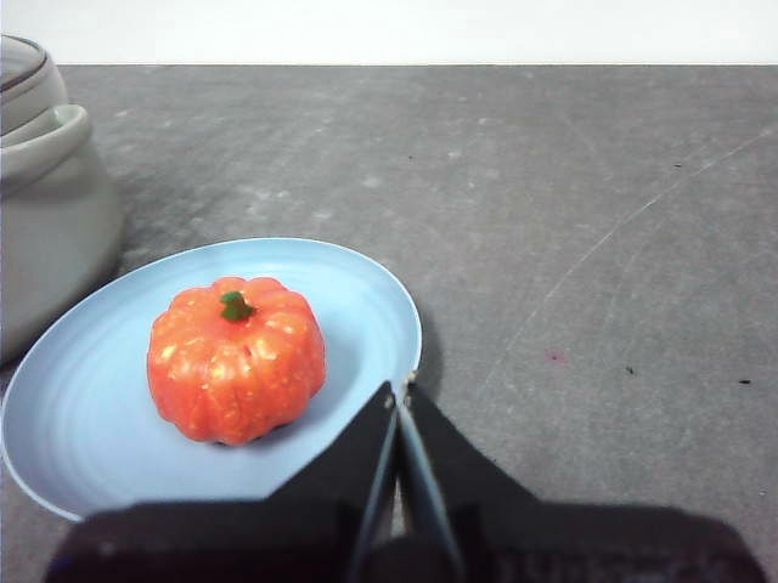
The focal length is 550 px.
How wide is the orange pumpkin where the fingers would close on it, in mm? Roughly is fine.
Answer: Roughly 75 millimeters
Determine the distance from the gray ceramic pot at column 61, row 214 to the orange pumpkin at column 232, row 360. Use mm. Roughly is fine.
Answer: Roughly 147 millimeters
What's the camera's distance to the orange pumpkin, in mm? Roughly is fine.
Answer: Roughly 225 millimeters
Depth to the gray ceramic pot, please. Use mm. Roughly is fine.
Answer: Roughly 292 millimeters
